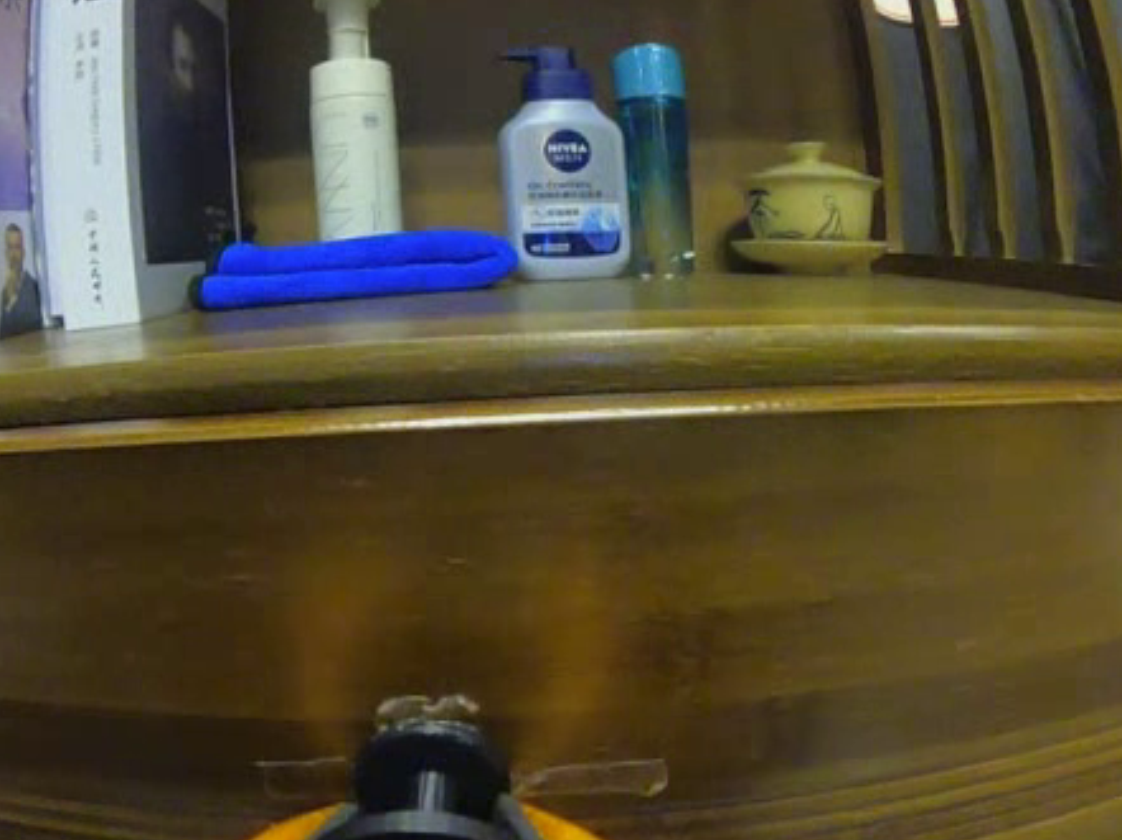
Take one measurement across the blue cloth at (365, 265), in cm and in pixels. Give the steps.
True size ≈ 13.2 cm
Edge pixels: (200, 279), (513, 254)
Apparent size = √((513 − 200)² + (279 − 254)²) = 314 px
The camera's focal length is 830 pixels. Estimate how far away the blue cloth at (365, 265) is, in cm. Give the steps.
Depth = focal length × true size / apparent size = 830 × 13.2 / 314 = 34.9 cm
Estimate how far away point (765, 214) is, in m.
0.391
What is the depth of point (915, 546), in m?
0.140
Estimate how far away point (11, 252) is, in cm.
31.5
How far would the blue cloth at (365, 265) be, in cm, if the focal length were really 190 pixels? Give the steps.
Depth = focal length × true size / apparent size = 190 × 13.2 / 314 = 8.0 cm
